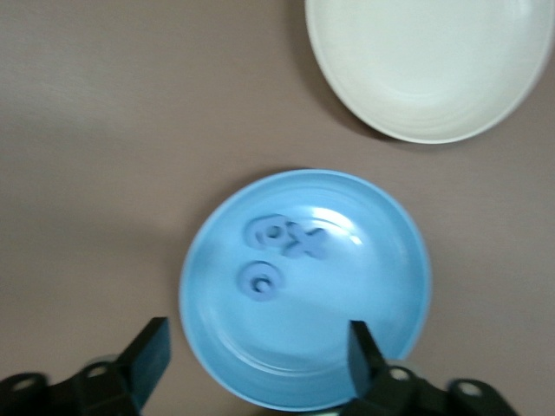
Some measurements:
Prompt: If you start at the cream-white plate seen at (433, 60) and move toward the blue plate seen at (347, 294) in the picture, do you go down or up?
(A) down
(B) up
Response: (A)

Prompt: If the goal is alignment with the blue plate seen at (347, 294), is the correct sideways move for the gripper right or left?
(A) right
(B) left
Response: (A)

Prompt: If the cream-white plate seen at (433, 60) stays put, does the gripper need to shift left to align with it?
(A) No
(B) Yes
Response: (A)

